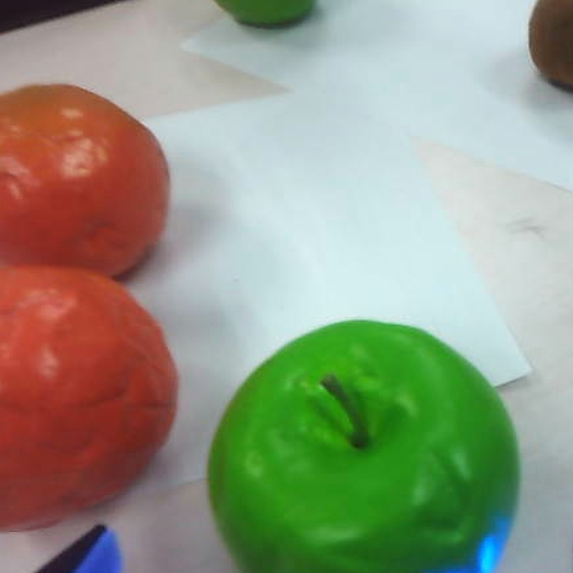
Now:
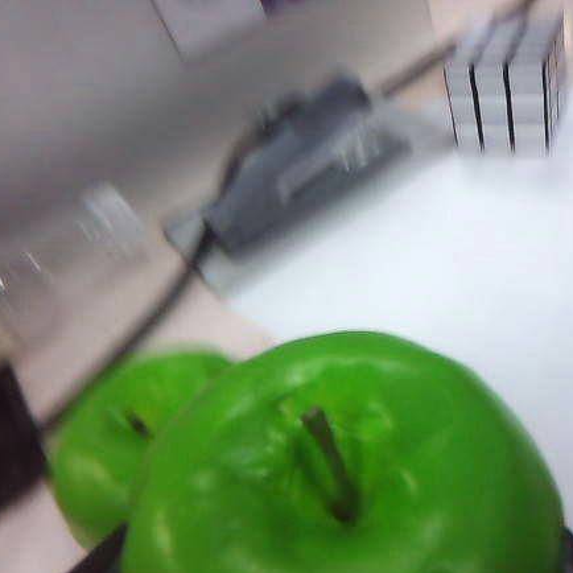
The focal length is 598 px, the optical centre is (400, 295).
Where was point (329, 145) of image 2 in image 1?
out of view
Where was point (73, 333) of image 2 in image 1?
out of view
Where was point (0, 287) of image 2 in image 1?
out of view
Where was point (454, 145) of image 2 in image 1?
out of view
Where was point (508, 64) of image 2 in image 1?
out of view
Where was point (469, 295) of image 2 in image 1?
out of view
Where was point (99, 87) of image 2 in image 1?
out of view
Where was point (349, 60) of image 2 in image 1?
out of view
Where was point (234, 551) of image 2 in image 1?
moved
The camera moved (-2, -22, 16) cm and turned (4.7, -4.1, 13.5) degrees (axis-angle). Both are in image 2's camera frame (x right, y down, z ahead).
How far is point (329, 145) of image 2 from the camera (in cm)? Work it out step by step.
Match in image 1: out of view, so can't triangulate
Depth ≈ 35.4 cm
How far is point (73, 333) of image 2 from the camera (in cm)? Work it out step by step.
Match in image 1: out of view, so can't triangulate
Depth ≈ 34.6 cm
